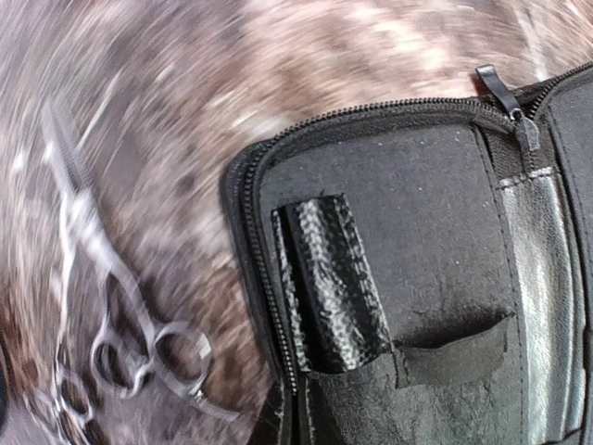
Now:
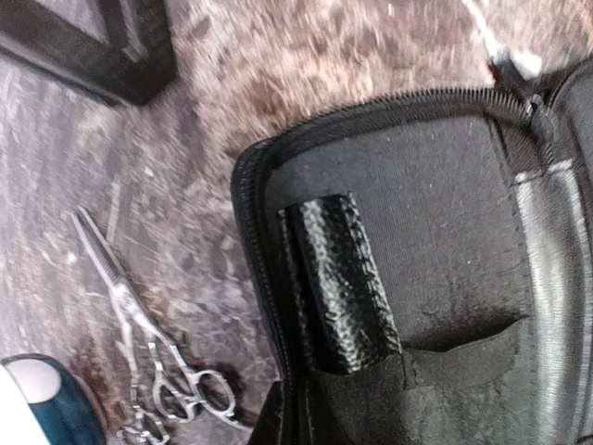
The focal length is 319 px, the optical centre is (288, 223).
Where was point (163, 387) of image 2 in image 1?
[105, 344]
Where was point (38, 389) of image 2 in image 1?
out of view
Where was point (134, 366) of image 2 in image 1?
[66, 312]
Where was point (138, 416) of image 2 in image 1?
[55, 380]
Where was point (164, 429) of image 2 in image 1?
[89, 402]
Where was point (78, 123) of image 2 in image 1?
[80, 15]
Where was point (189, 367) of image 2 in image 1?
[147, 322]
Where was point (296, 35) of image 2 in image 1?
out of view
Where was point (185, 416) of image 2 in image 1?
[125, 387]
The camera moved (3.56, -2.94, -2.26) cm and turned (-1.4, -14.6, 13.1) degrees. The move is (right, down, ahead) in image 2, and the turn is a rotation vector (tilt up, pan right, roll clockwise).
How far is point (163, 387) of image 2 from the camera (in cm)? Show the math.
Same point in image 1: (105, 344)
Lens distortion: too large to triangulate
Estimated depth ≈ 15.7 cm
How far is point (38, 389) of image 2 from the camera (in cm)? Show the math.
Same point in image 1: out of view, so can't triangulate
Estimated depth ≈ 13.8 cm
